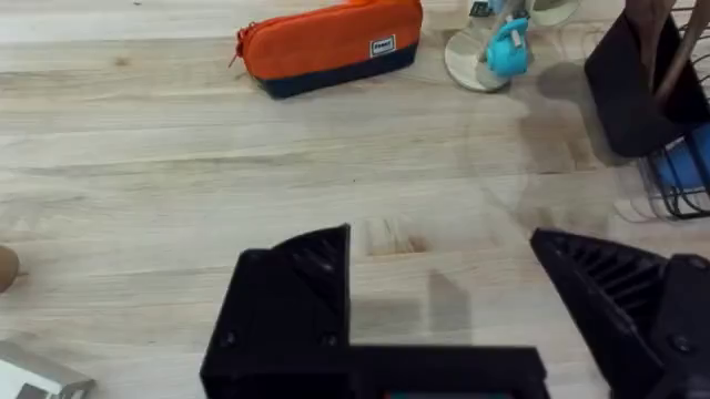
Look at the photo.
* **camera-nearest of the spot at (567, 222) and the spot at (661, 16):** spot at (661, 16)
* **lens-to-spot at (130, 190) distance (centimeters):** 49.8
* **the spot at (313, 194) depth from viewpoint (centimeters):** 50.7
* **nearer the camera, the spot at (41, 116) or the spot at (32, 340):** spot at (32, 340)
* **distance the spot at (661, 16) to the spot at (32, 340) (centimeters):** 73.5
* **Distance (the spot at (313, 194), the spot at (41, 116)) (centimeters):** 36.8
